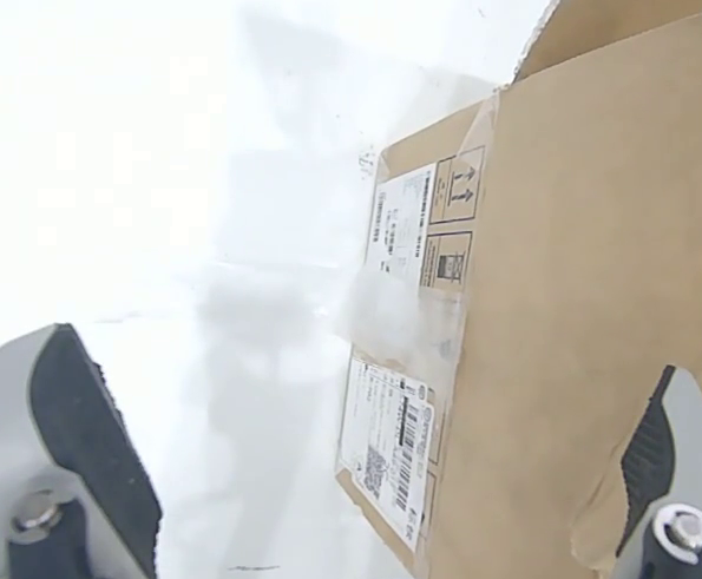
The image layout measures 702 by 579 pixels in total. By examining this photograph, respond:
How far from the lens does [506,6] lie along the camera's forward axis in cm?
42.3

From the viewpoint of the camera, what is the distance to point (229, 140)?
1.219 ft

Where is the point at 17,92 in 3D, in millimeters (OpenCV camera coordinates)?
(-191, -112, 334)

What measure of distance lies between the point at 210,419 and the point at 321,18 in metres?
0.275

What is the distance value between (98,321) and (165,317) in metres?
0.040

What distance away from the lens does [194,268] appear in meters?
0.370

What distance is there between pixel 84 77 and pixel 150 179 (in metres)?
0.067

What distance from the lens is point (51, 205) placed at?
343 mm

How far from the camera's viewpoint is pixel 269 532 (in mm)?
395

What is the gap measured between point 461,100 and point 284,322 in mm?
205

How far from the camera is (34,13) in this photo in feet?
1.098

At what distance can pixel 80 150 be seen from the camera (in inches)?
13.62

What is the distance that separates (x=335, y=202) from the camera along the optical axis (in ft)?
1.297

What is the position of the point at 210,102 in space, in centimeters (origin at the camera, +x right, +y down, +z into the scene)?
(-8.8, -11.7, 36.7)

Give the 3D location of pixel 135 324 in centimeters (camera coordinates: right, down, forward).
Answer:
(-13.7, 2.3, 36.0)

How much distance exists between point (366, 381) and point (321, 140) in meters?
0.164

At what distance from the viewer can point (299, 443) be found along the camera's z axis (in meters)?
0.397

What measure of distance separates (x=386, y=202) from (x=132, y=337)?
183 mm
